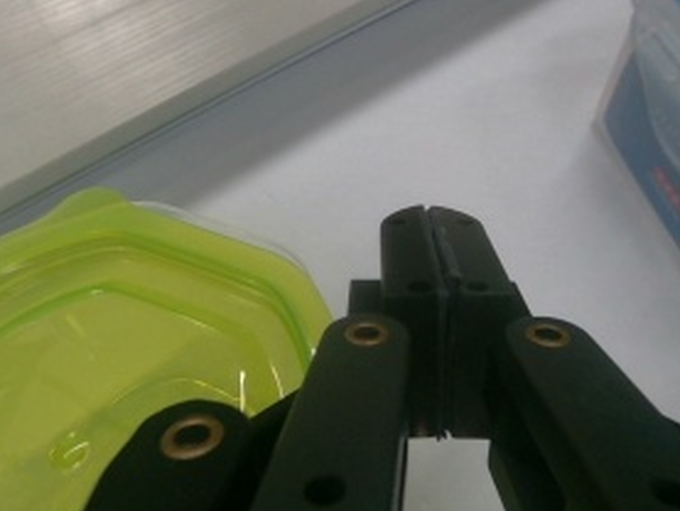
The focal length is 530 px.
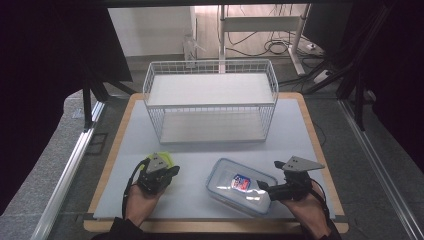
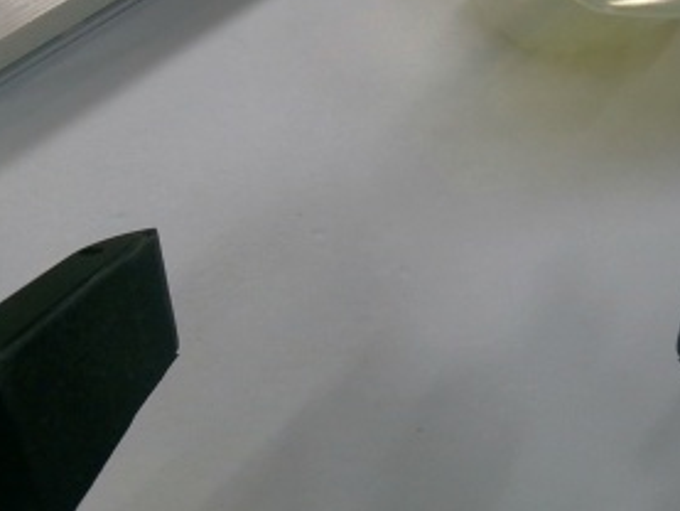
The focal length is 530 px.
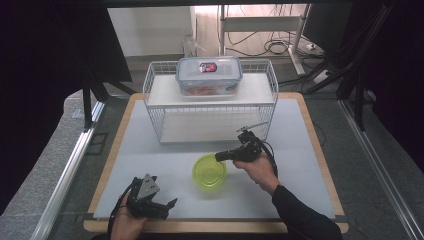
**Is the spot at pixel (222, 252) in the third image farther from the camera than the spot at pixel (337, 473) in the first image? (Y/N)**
Y

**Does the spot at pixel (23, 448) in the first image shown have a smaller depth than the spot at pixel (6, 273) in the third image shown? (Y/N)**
Y

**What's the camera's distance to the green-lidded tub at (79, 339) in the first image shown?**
6.7 inches

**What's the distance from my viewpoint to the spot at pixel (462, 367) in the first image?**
3.4 inches

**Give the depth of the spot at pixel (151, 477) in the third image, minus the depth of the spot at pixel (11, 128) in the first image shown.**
-3.1 inches

